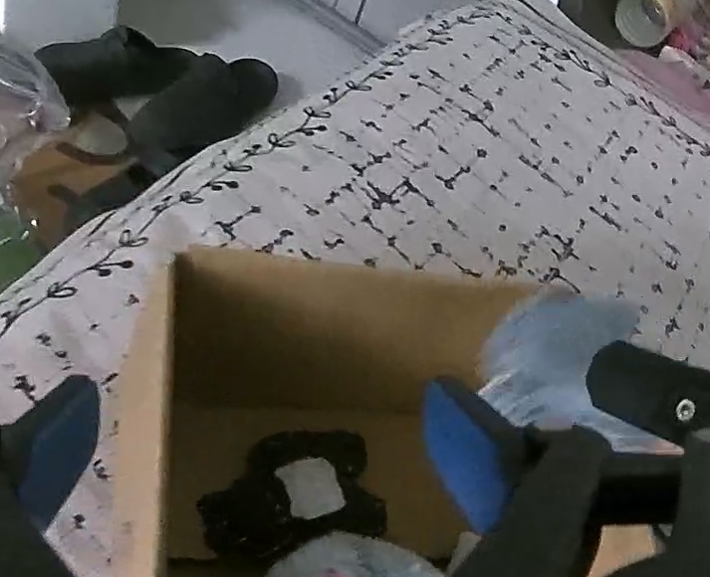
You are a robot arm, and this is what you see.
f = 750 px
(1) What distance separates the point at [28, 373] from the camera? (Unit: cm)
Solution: The camera is 28.3 cm from the point at [28, 373].
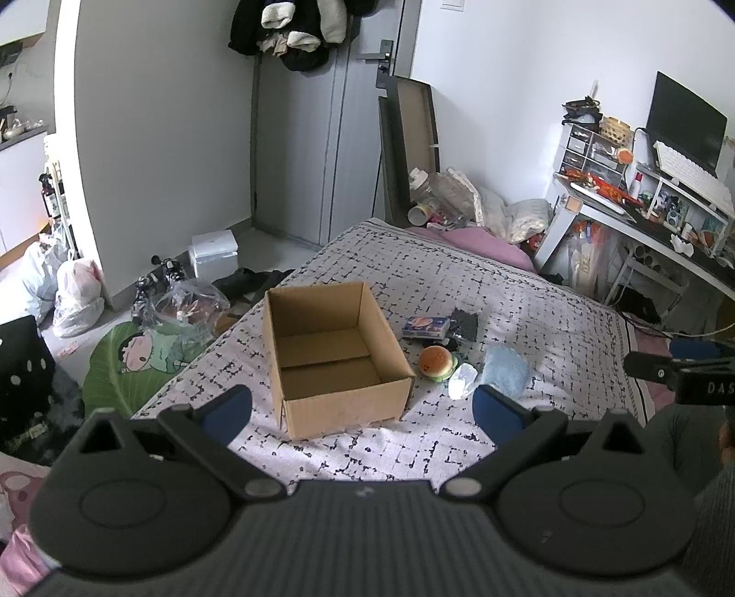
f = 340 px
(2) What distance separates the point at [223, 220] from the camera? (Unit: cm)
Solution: The camera is 160.9 cm from the point at [223, 220].
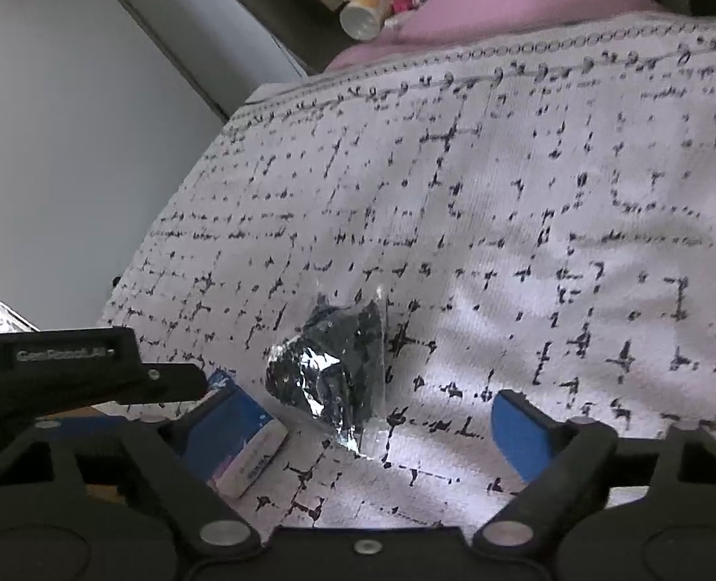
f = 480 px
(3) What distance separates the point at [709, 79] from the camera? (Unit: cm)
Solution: The camera is 21.1 cm from the point at [709, 79].
